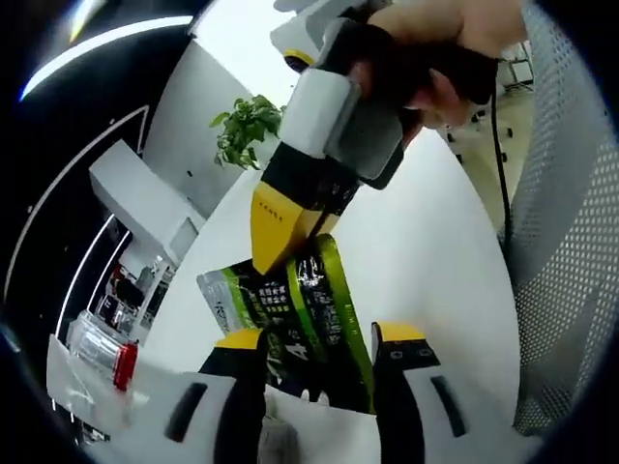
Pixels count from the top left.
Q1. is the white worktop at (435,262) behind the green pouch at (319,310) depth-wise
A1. yes

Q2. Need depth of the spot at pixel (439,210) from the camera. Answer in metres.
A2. Estimated at 0.15 m.

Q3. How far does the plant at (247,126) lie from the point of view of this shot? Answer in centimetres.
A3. The plant at (247,126) sits about 69 cm away.

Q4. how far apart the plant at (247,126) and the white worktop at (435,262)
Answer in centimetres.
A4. Approximately 79 cm.

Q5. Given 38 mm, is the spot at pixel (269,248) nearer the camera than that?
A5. no

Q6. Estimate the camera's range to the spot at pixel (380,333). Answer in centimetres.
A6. About 9 cm.

